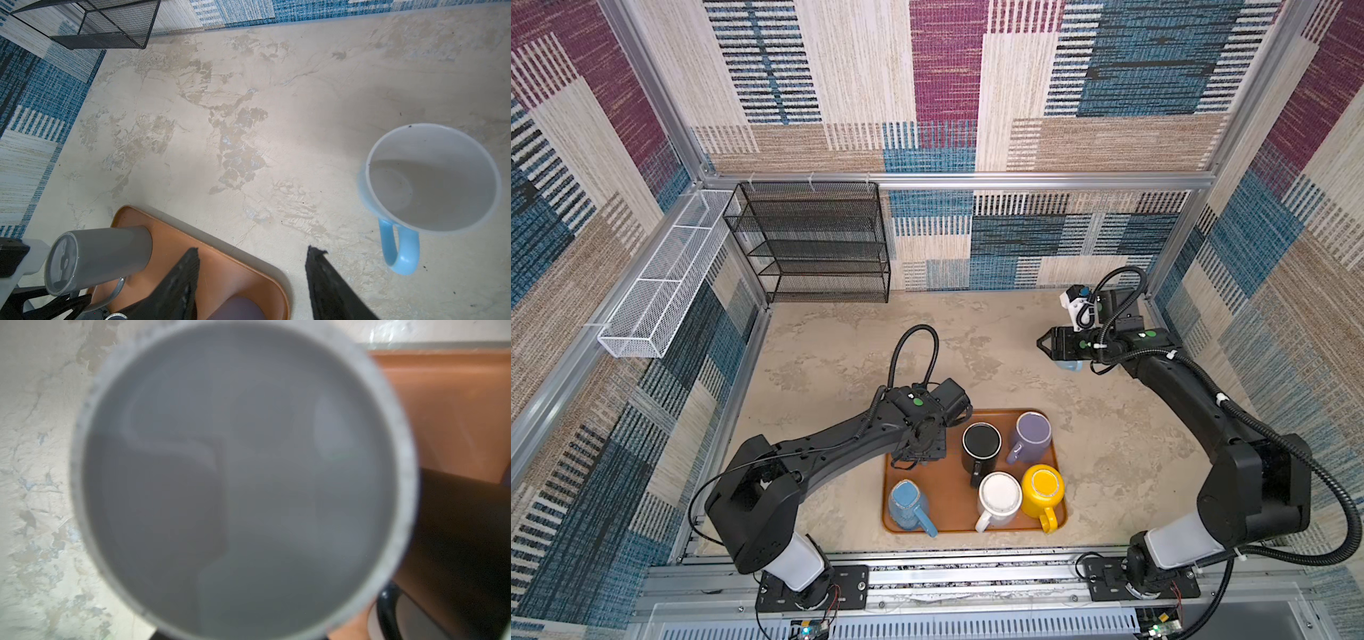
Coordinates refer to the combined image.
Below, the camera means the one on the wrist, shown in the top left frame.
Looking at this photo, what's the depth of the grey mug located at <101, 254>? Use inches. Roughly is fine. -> 10in
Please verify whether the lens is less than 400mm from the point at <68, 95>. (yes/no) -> No
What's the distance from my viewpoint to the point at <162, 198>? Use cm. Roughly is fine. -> 36cm
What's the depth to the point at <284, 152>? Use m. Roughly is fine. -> 0.30m
